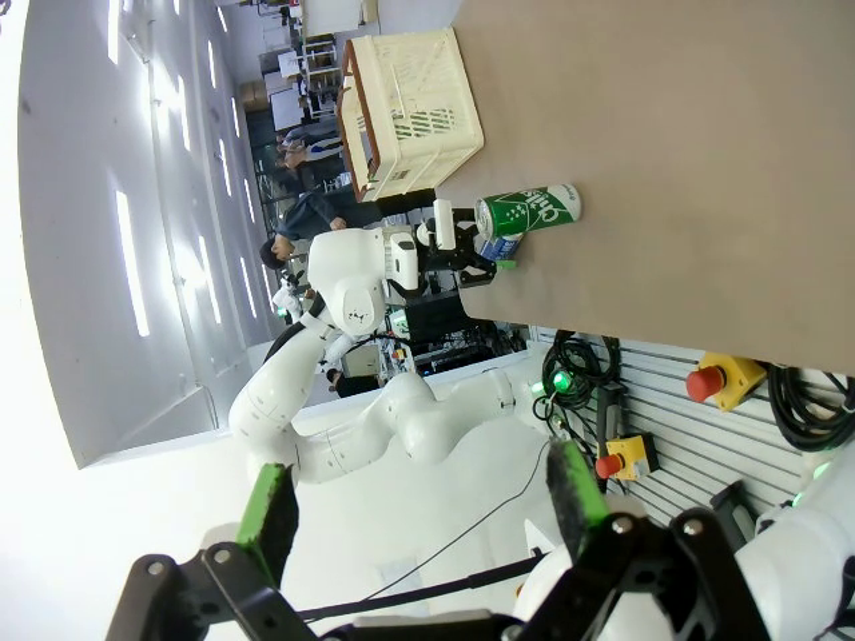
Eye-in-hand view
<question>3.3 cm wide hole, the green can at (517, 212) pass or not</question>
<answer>No</answer>
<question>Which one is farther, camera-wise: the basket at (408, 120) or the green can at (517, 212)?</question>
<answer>The basket</answer>
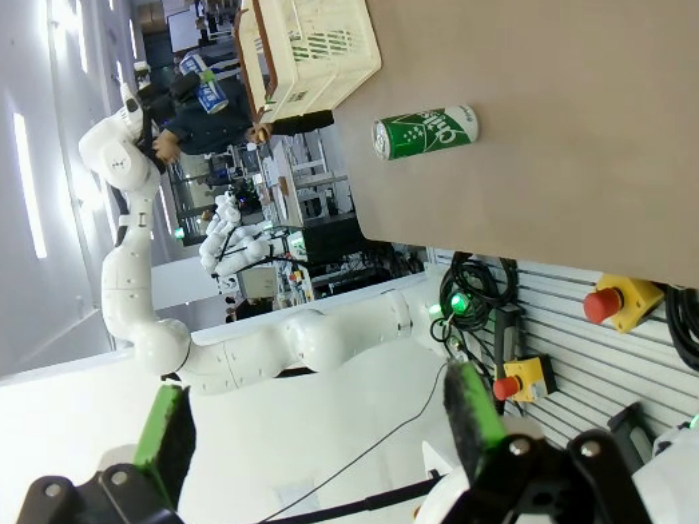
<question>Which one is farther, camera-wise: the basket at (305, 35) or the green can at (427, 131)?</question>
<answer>The basket</answer>
